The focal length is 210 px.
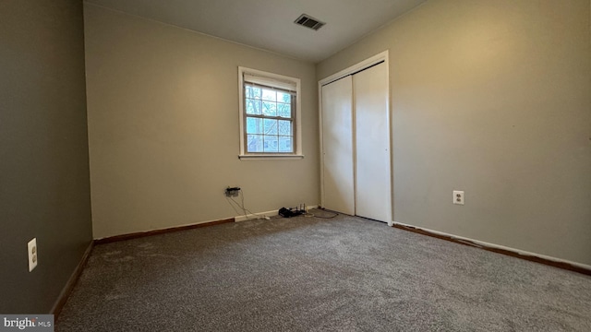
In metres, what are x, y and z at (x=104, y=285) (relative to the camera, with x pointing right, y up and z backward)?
(-1.20, -0.75, -1.33)

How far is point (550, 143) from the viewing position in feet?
5.00

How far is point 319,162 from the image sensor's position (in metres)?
3.56

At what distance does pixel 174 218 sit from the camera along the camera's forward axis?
246 cm

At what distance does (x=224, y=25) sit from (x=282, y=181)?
2129mm

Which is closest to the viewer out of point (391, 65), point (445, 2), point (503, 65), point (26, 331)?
point (26, 331)

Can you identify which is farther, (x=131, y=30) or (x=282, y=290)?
(x=131, y=30)

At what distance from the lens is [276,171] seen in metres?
3.18

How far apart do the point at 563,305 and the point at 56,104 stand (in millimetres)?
3017

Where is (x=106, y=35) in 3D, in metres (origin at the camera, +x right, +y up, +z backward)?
(-1.90, 1.32, -2.12)

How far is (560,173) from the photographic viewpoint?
1.49 m

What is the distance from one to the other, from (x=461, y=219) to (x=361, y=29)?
2.41 meters

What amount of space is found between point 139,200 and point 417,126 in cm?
310

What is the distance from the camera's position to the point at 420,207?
226 cm

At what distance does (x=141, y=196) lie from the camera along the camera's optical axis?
2.29m

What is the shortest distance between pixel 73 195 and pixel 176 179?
3.31ft

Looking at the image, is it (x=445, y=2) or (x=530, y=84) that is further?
(x=445, y=2)

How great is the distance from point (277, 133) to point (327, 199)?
4.44 feet

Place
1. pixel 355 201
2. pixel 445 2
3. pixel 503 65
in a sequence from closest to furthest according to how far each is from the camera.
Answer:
pixel 503 65
pixel 445 2
pixel 355 201

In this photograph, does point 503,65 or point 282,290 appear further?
point 503,65

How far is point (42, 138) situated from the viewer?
1044 millimetres

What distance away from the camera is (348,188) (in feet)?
10.2

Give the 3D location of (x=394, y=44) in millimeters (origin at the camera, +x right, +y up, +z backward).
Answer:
(1150, 1406, -2439)
